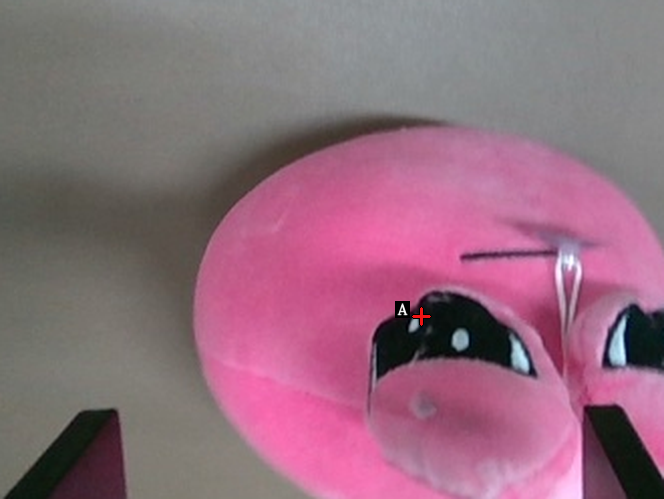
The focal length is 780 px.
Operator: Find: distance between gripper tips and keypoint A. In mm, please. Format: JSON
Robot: {"estimate_mm": 46}
